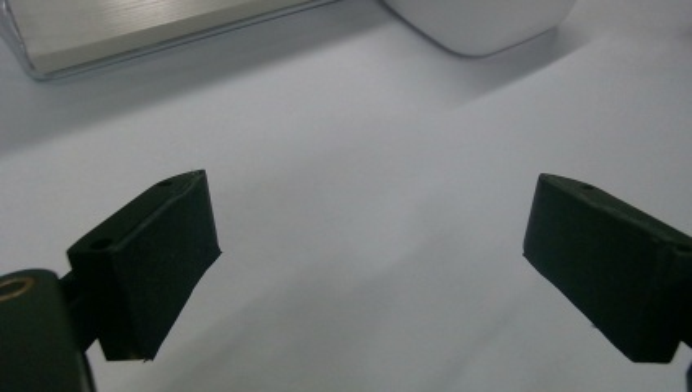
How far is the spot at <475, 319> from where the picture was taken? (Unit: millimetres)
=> It's roughly 130mm from the lens.
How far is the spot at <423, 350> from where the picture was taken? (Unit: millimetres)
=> It's roughly 122mm from the lens.
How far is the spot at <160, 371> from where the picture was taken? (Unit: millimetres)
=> It's roughly 111mm from the lens.
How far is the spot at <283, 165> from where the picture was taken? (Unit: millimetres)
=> It's roughly 166mm from the lens.
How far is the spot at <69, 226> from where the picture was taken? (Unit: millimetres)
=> It's roughly 138mm from the lens.
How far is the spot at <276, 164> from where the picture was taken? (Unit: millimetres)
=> It's roughly 166mm from the lens.
